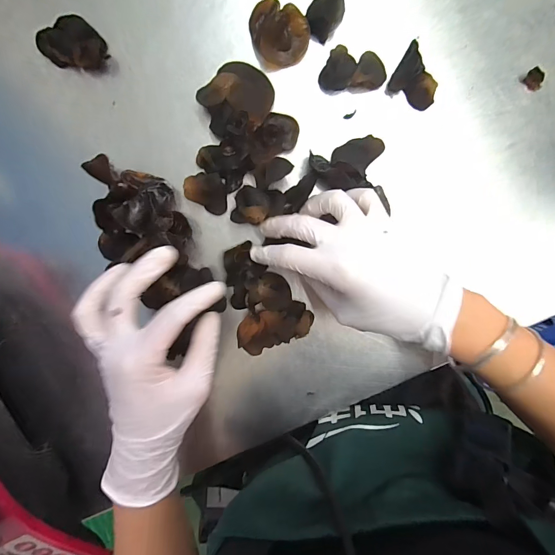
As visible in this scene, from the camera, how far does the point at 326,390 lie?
1.069ft

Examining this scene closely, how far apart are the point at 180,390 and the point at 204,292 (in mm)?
71

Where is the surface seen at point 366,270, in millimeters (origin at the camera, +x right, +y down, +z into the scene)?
(62, -5, 241)

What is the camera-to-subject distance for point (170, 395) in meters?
0.24

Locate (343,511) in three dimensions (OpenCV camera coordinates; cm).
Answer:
(4.3, 15.3, 22.9)

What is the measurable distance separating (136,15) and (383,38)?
211mm

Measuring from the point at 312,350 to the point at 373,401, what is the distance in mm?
82

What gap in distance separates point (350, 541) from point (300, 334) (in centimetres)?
14.5

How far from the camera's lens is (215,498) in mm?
271

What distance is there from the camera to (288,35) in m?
0.28

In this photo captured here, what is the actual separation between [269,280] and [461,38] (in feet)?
0.84

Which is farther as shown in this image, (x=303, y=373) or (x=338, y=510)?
(x=303, y=373)

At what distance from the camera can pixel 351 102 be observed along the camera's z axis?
0.29 metres

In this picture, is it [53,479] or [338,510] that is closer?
[338,510]

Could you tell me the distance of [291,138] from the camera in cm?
29.0

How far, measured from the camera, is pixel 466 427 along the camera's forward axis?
28.4 cm

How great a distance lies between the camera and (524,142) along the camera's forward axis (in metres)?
0.29

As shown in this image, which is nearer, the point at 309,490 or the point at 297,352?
the point at 309,490

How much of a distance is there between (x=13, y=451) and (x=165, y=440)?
154 millimetres

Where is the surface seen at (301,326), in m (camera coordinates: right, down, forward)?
(0.020, 0.042, 0.298)

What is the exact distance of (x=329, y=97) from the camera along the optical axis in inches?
11.64
